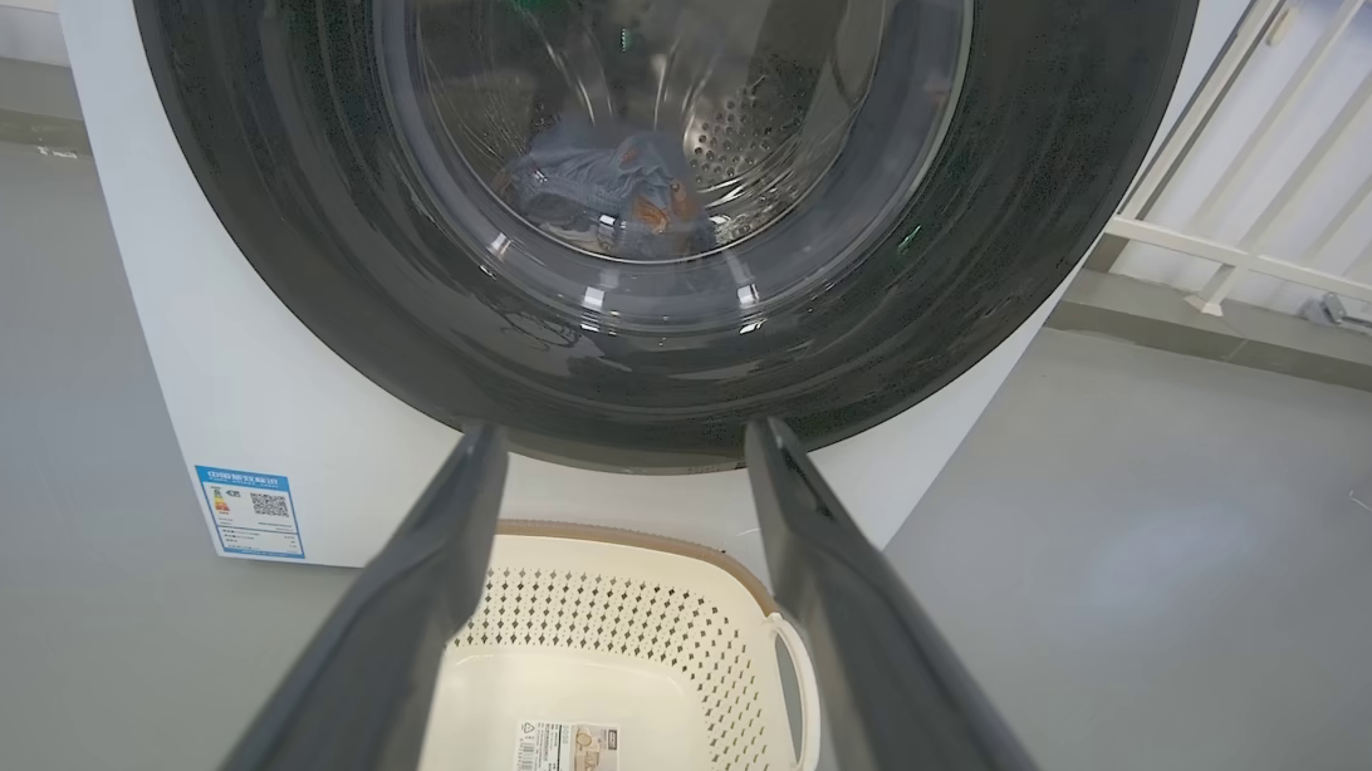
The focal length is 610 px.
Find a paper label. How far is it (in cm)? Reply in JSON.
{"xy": [564, 767], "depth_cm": 42.6}
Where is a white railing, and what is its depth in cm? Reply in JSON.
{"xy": [1290, 192], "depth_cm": 85.6}
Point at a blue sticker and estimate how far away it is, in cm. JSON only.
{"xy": [251, 516], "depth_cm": 45.1}
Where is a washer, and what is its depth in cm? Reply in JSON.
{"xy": [408, 79], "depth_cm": 29.5}
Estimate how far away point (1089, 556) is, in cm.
69.7
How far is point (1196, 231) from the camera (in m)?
0.919
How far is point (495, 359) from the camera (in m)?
0.347
